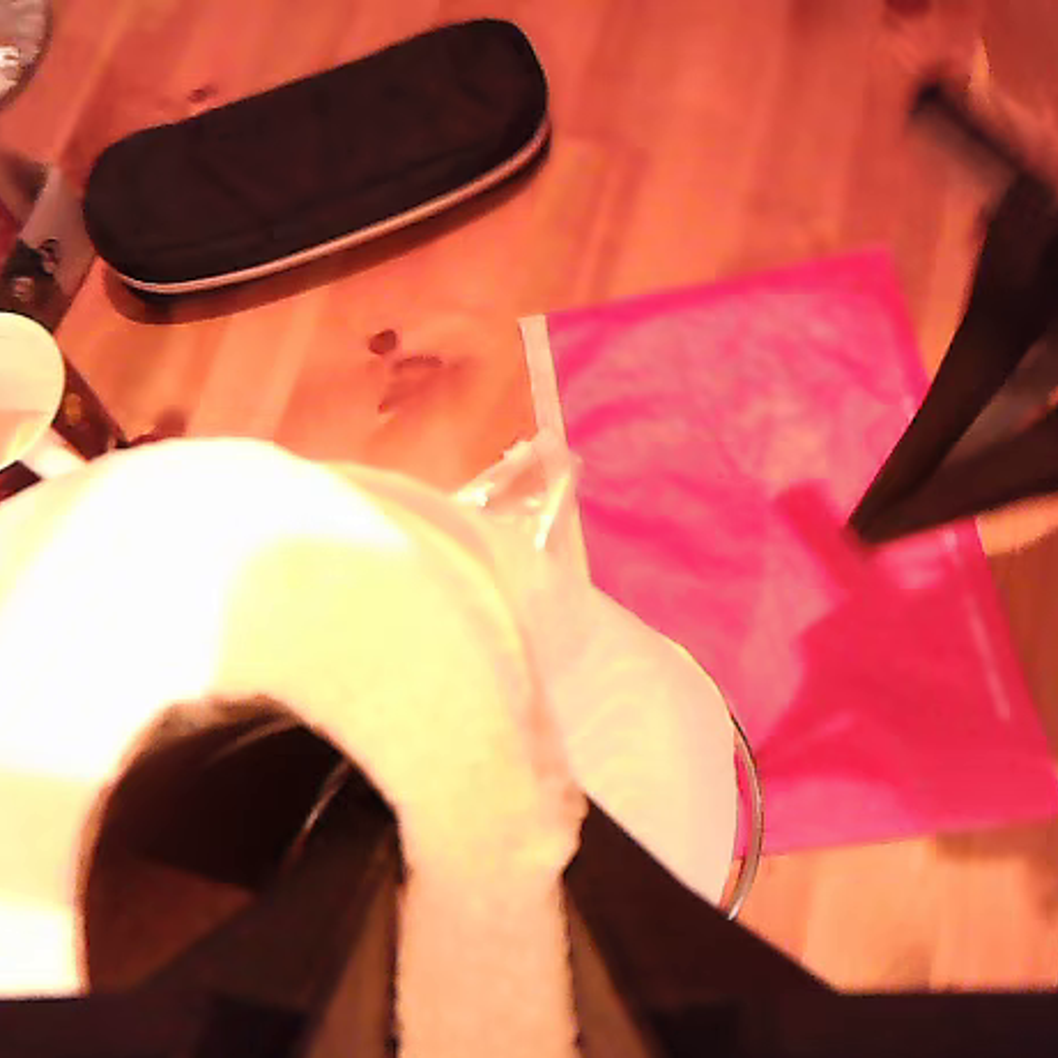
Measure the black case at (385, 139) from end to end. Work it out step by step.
Actual size ≈ 23.3 cm
Edge pixels: (94, 240), (546, 85)
Apparent size = √((546 - 94)² + (240 - 85)²) = 478 px
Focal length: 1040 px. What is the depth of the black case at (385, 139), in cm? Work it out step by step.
Distance = focal length × actual size / apparent size = 1040 × 23.3 / 478 = 50.7 cm
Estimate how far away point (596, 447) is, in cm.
47.5
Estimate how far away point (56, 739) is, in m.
0.104
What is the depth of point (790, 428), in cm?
46.1
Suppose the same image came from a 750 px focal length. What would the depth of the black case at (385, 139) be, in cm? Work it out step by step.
Distance = focal length × actual size / apparent size = 750 × 23.3 / 478 = 36.6 cm
